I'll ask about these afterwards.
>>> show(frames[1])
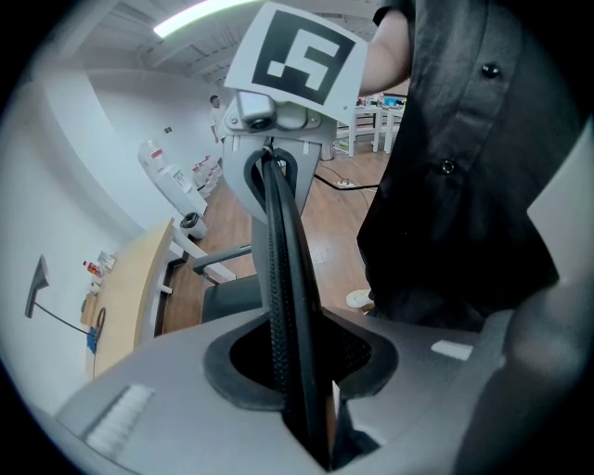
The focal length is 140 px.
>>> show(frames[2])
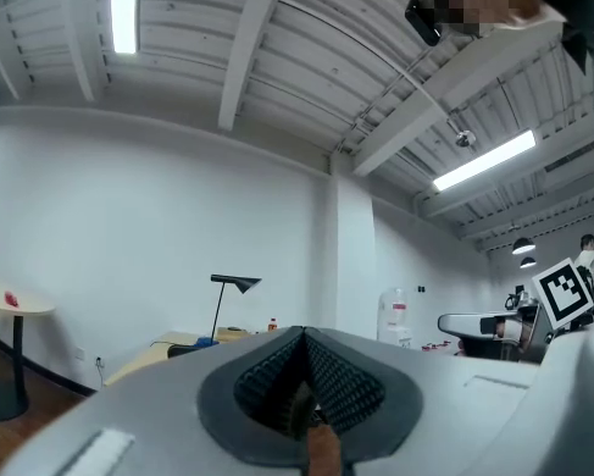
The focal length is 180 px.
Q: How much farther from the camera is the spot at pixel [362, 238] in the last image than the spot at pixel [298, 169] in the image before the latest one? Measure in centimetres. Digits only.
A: 189
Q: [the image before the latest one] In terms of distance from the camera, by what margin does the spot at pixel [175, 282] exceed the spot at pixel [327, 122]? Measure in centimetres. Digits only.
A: 123
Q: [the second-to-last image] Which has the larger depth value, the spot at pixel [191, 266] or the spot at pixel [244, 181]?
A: spot at pixel [191, 266]
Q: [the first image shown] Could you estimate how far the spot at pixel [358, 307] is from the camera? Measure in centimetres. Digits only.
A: 93
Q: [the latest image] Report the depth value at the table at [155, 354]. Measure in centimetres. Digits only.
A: 70
